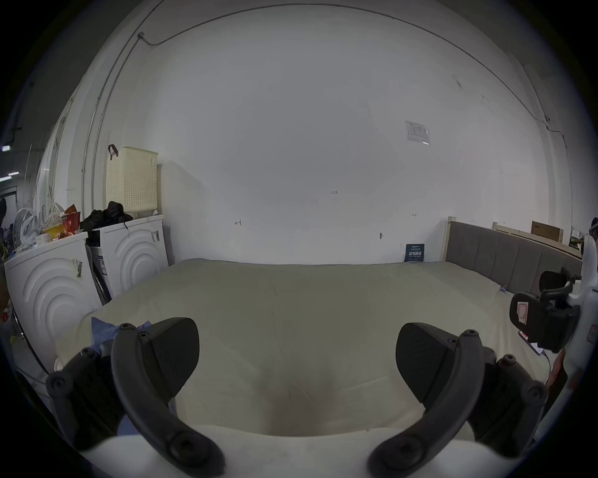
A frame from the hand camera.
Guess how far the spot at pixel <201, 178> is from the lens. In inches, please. About 43.2 in.
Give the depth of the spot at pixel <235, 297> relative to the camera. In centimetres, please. About 69.0 cm.
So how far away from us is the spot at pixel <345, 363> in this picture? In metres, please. About 0.367 m.
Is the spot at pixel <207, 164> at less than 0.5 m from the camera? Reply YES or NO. NO.
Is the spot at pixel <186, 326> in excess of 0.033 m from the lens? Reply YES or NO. YES.
